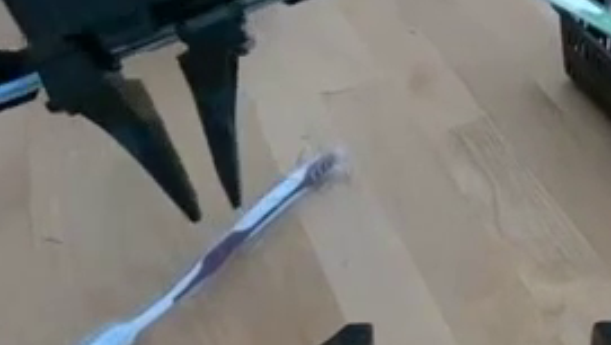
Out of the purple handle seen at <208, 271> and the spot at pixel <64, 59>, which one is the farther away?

It would be the purple handle seen at <208, 271>.

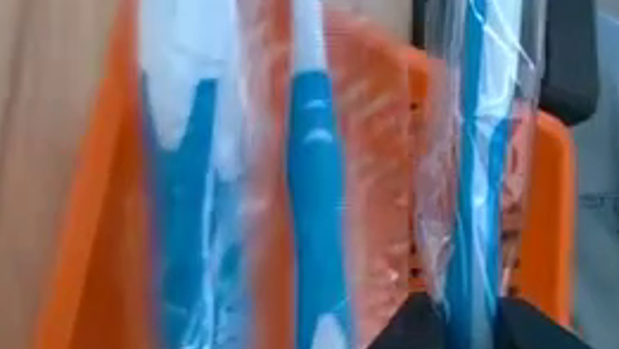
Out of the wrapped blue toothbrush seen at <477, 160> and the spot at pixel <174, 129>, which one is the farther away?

It would be the spot at pixel <174, 129>.

